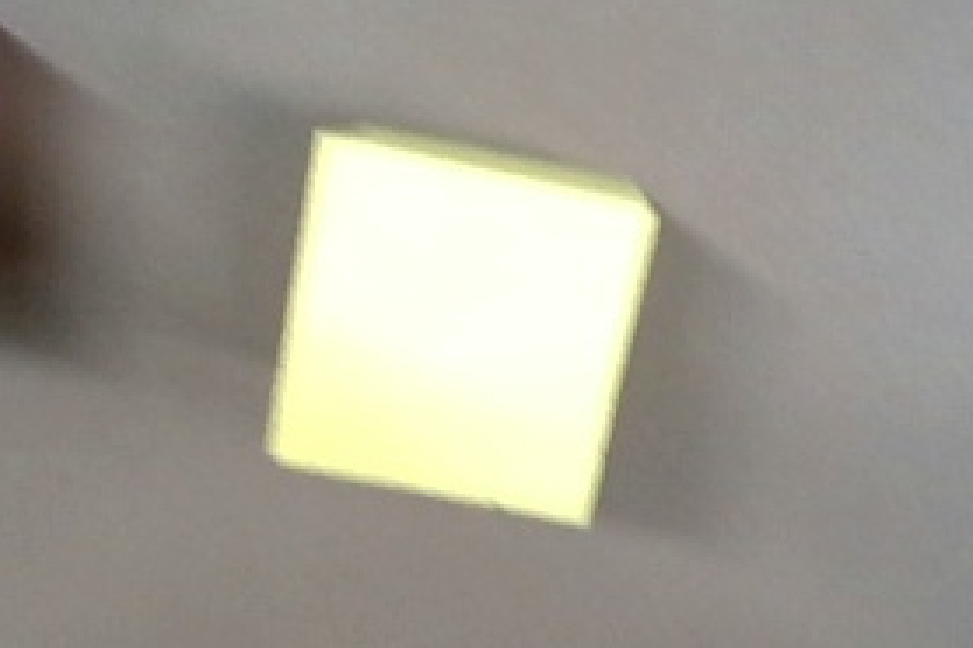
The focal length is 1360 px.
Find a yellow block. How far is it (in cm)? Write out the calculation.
Location: (463, 324)
Edges: (289, 289), (632, 358)
Size in pixels = √((632 − 289)² + (358 − 289)²) = 350 px
Actual size ≈ 6.3 cm
Depth = focal length × actual size ÷ size in pixels = 1360 × 6.3 ÷ 350 = 24.5 cm
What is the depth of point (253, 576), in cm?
32.3
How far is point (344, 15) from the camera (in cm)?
29.2
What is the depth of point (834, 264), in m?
0.31
